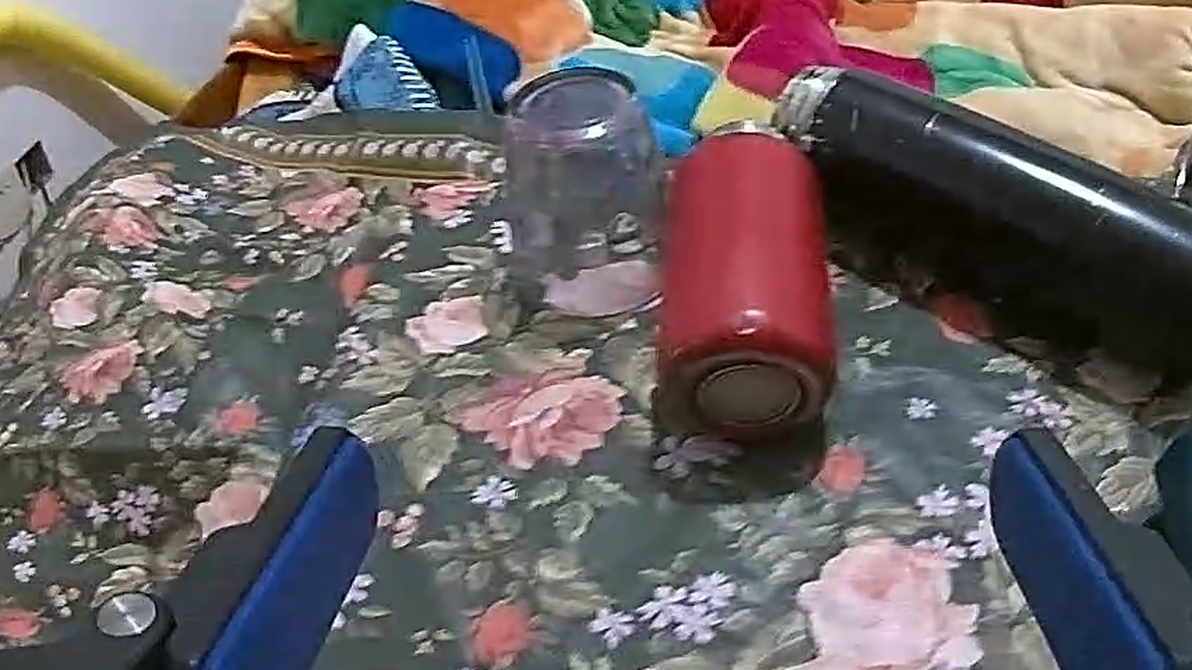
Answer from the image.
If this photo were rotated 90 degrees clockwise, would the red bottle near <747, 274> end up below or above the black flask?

above

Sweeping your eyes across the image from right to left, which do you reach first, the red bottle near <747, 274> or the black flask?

the black flask

